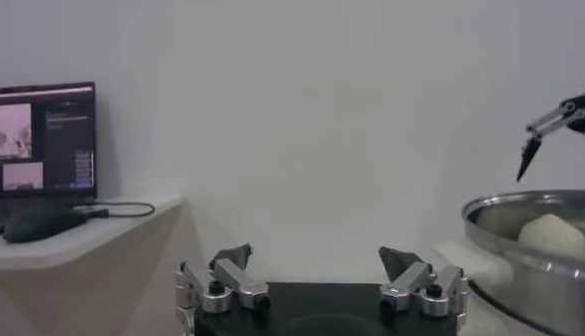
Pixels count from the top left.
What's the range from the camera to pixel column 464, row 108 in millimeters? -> About 632 mm.
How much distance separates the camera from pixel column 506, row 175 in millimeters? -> About 636 mm.
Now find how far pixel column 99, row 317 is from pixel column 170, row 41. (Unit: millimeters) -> About 662 mm.
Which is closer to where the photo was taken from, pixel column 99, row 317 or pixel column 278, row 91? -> Pixel column 278, row 91.
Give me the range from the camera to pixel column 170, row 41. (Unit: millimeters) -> About 689 mm.
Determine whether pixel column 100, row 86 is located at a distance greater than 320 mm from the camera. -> Yes.
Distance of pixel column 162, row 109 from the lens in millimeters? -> About 708 mm.
